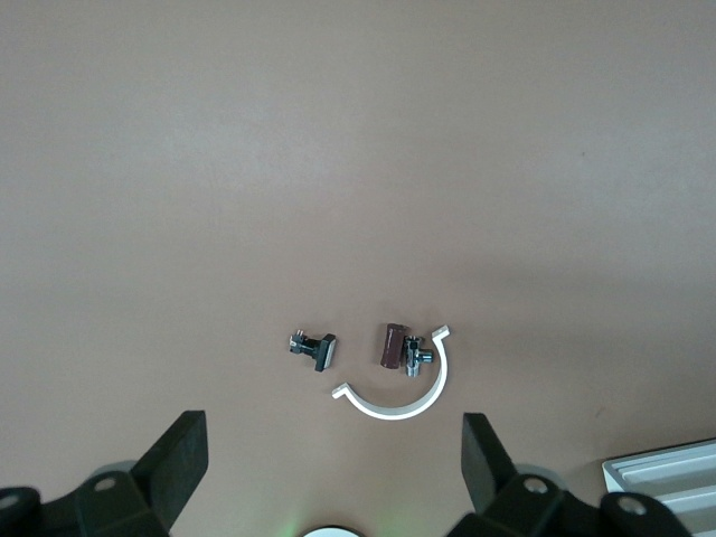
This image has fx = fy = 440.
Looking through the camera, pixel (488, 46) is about 573mm away.
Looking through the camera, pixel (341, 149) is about 605mm away.
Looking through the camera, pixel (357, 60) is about 584mm away.
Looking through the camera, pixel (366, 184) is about 611mm away.
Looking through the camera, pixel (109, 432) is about 695mm away.
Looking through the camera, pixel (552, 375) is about 644mm away.
